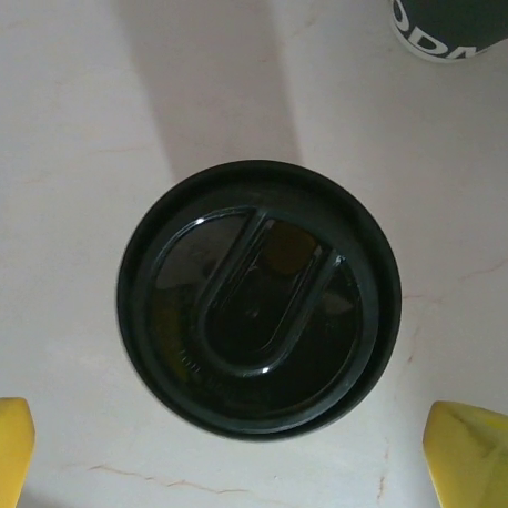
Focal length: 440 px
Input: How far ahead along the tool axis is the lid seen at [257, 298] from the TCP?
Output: 4.0 centimeters from the fingertips.
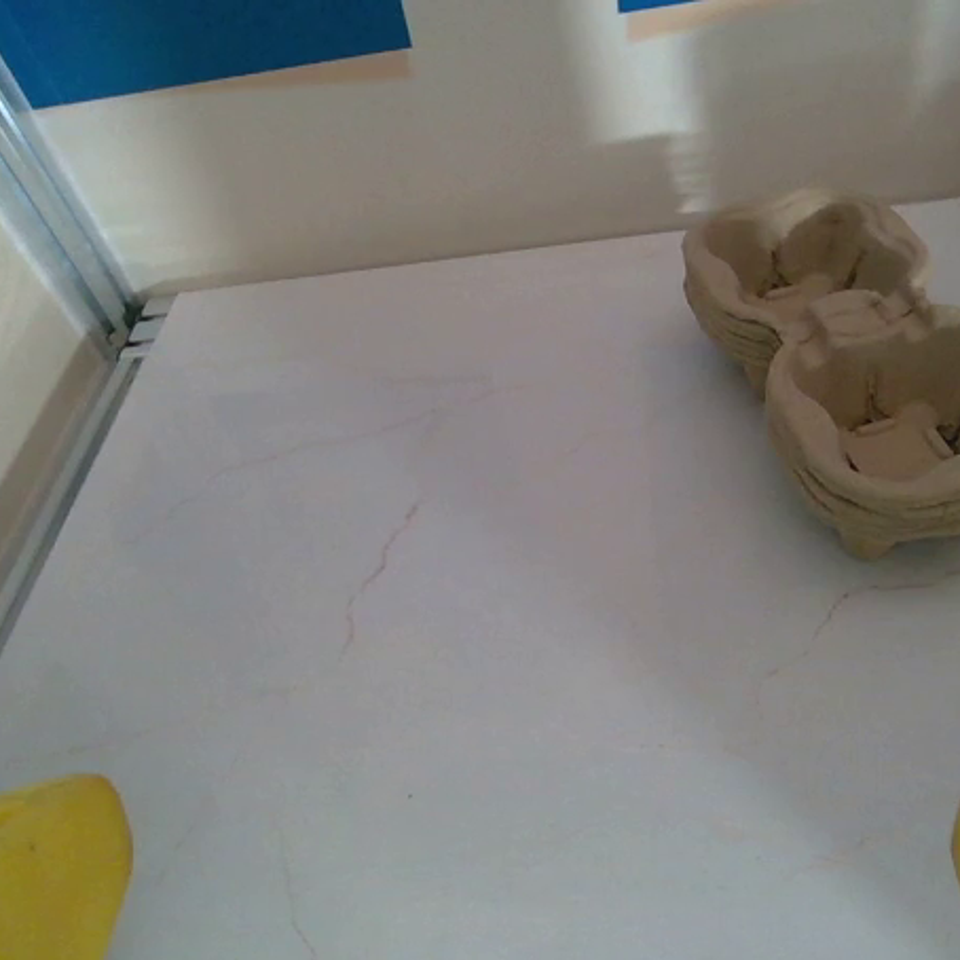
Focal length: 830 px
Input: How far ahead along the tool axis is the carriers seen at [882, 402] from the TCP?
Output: 28.9 centimeters from the fingertips.
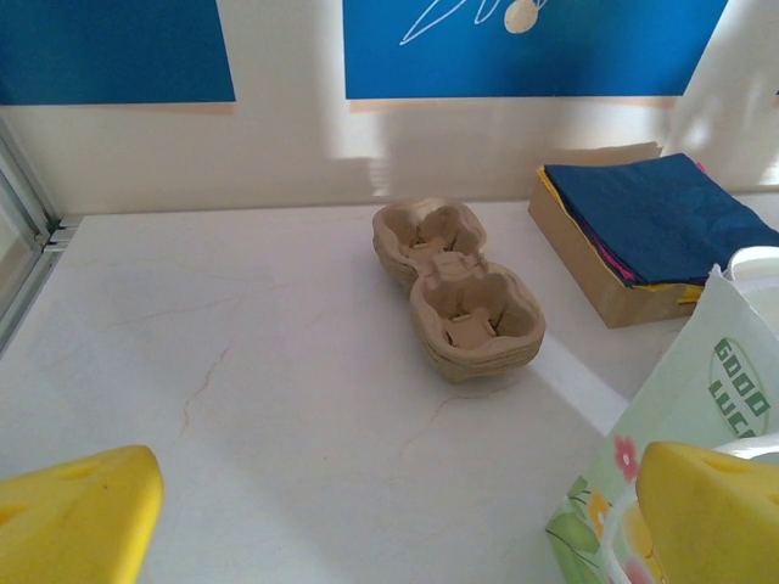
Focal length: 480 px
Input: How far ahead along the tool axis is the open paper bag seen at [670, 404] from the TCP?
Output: 8.5 centimeters from the fingertips.
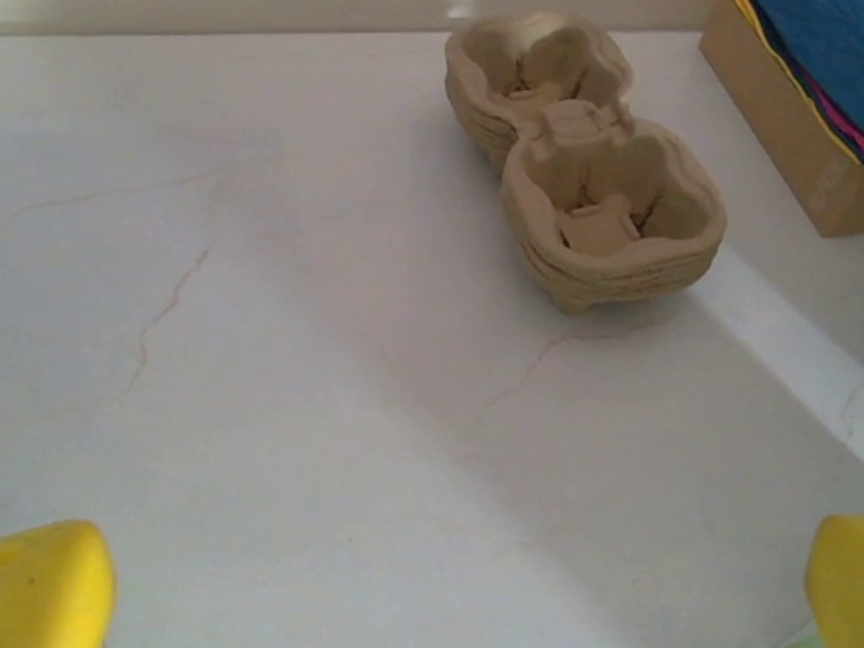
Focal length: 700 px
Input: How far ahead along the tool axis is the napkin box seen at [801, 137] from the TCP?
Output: 36.8 centimeters from the fingertips.
